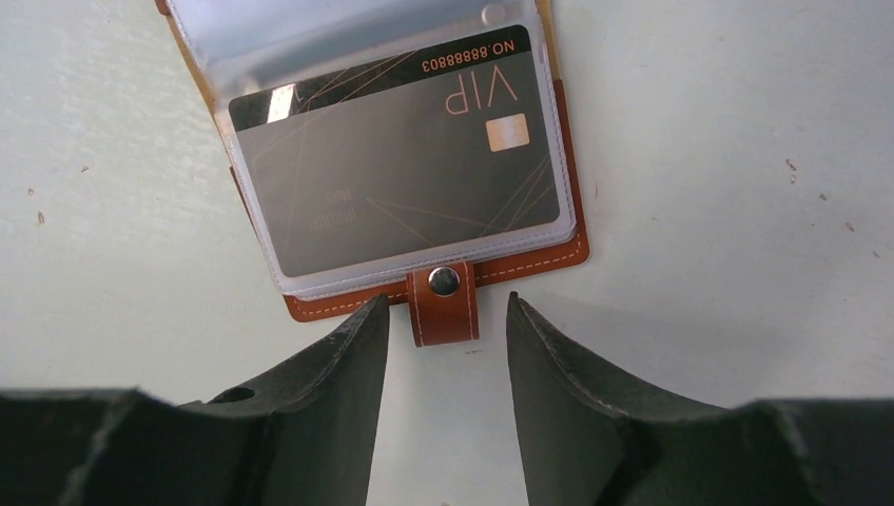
1. How should the gripper move laterally to back off from the black credit card marked VIP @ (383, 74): to the right or to the left?
right
2. From the camera's view, is the grey credit card to the right of my hand?
no
